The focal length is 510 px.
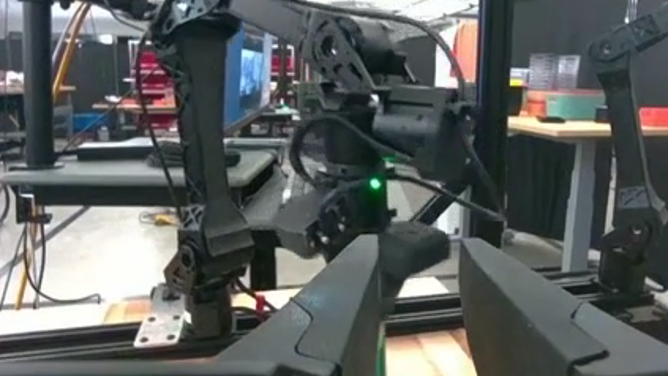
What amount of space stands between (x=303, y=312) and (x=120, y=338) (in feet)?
2.143

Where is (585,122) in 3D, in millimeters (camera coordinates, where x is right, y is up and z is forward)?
(1169, 304, 2278)

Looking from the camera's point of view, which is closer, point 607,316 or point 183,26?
point 607,316

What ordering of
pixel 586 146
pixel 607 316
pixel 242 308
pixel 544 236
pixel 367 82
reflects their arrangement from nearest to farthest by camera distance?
pixel 607 316, pixel 367 82, pixel 242 308, pixel 586 146, pixel 544 236

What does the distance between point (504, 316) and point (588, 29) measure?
3.354 meters

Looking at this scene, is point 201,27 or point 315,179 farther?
point 201,27

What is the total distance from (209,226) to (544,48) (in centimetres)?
322.2

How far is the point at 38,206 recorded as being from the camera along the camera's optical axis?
106.1 centimetres

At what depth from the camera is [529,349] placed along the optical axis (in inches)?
2.71

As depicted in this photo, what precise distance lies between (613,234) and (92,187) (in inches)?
35.59

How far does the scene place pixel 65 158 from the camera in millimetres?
1125

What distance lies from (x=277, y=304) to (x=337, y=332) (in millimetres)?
732

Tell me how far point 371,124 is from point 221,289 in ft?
1.045

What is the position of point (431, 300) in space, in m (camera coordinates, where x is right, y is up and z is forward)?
(0.142, -0.162, 0.732)

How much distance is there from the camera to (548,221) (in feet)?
10.466

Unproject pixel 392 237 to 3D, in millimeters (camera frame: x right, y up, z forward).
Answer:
(51, -42, 435)

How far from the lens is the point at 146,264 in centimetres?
314.5

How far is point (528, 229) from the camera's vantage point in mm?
3392

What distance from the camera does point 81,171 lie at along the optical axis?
3.361 ft

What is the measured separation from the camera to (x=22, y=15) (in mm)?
994

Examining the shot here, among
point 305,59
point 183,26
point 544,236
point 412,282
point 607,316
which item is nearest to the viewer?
point 607,316

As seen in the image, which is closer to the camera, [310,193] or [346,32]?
[346,32]

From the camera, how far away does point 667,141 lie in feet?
8.061
